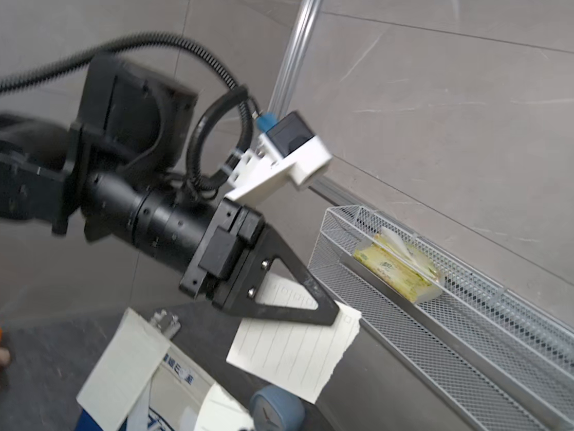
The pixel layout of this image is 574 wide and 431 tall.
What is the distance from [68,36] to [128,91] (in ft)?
1.698

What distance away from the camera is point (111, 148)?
21.8 centimetres

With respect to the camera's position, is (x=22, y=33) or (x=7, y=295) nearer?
(x=22, y=33)

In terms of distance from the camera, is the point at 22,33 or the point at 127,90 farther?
the point at 22,33

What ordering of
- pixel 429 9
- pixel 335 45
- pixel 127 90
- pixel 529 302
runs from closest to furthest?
pixel 127 90, pixel 529 302, pixel 429 9, pixel 335 45

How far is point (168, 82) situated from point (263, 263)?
0.412ft

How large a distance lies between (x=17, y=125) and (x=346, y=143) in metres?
0.636

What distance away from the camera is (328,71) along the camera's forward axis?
818mm

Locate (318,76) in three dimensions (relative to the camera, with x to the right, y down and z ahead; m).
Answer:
(0.069, -0.296, 0.839)

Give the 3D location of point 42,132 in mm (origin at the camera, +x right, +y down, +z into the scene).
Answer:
(-164, -51, 225)

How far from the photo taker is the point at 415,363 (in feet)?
1.734

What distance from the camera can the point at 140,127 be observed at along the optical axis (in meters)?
0.216

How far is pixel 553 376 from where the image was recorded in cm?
46.9

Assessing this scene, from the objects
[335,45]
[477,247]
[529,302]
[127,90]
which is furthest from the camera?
[335,45]

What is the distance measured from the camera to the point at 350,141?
77.0 centimetres

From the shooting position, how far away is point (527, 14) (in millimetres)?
559

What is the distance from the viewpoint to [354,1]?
0.775m

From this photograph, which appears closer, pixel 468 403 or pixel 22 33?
pixel 468 403

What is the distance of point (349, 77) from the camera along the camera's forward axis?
0.777 m

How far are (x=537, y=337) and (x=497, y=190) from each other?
210mm

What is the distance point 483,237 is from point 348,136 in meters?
0.330

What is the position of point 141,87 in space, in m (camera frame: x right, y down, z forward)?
(-0.088, -0.071, 0.209)

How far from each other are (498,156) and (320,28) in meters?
0.486
